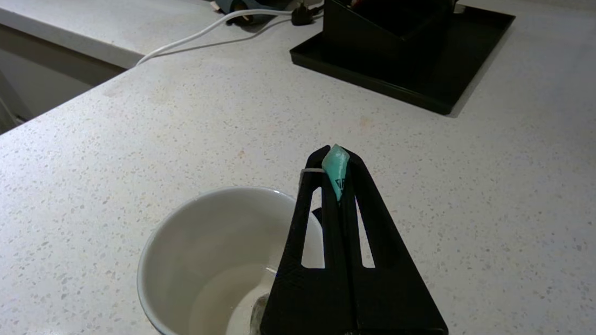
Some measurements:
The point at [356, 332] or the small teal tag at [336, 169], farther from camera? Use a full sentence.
Of the point at [356, 332] and the small teal tag at [336, 169], the camera is farther from the small teal tag at [336, 169].
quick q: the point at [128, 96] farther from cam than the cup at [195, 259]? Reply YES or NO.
YES
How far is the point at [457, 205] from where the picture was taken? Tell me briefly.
The point at [457, 205] is at a depth of 0.326 m.
